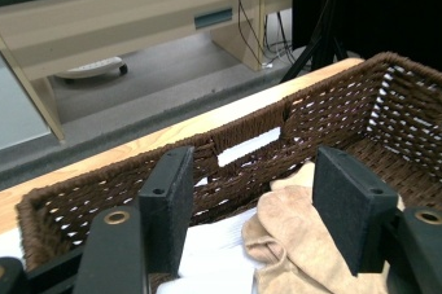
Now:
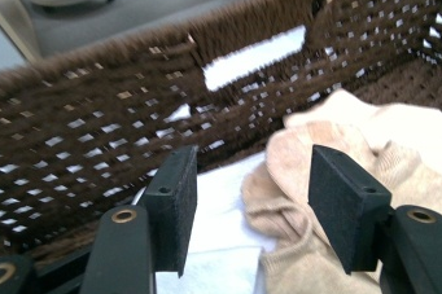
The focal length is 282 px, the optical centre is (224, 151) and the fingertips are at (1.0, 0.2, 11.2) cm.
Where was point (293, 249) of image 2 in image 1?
[275, 267]
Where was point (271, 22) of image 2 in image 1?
[258, 127]
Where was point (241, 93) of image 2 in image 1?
[241, 168]
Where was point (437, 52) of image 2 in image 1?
[377, 134]
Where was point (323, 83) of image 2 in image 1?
[296, 158]
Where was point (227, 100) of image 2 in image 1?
[231, 173]
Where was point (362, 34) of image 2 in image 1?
[319, 127]
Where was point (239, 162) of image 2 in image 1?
[239, 214]
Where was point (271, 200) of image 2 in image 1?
[260, 237]
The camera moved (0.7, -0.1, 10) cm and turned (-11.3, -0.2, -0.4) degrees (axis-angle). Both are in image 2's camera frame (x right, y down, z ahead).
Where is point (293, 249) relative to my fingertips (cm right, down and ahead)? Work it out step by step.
Match in image 1: (275, 267)
Lens distortion: small
Without the rotation = (275, 267) rotated by (11.3, 0.2, 0.4) degrees = (272, 206)
Shift in y = 206 − 249 = -43 px
Pixels from centre = 206 − 151 = 55 px
Depth = (focal length × move down − pixels from centre × move ahead) ÷ shift = (282 × (-0.1) − 55 × 10) ÷ (-43) = (-28.2 − 550) ÷ (-43) = -578.2 ÷ (-43) = 13.4 cm
Right of the camera = (x − centre x) × depth ÷ focal length = (293 − 224) × 13.4 ÷ 282 = 3.3 cm
Down from the camera = (y − centre y) × depth ÷ focal length = (249 − 151) × 13.4 ÷ 282 = 4.7 cm
From the fingertips = (right, down, depth) − fingertips = (3.3, 4.7, 13.4) − (1.0, 0.2, 11.2) = (2.3, 4.5, 2.2) cm
Would closing now pinch that exact spot? no
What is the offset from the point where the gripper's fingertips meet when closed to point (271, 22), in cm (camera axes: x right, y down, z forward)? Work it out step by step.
Match in image 1: (258, 127)
Lens distortion: small
Without the rotation = (258, 127) rotated by (11.3, 0.2, 0.4) degrees = (261, 69)
Shift in y = 69 − 22 = 47 px
Pixels from centre = 69 − 151 = -82 px
Depth = (focal length × move down − pixels from centre × move ahead) ÷ shift = (282 × (-0.1) − (-82) × 10) ÷ 47 = (-28.2 − (-820)) ÷ 47 = 791.8 ÷ 47 = 16.8 cm
Right of the camera = (x − centre x) × depth ÷ focal length = (271 − 224) × 16.8 ÷ 282 = 2.8 cm
Down from the camera = (y − centre y) × depth ÷ focal length = (22 − 151) × 16.8 ÷ 282 = -7.7 cm
From the fingertips = (right, down, depth) − fingertips = (2.8, -7.7, 16.8) − (1.0, 0.2, 11.2) = (1.8, -7.9, 5.6) cm
Would closing now pinch that exact spot? no
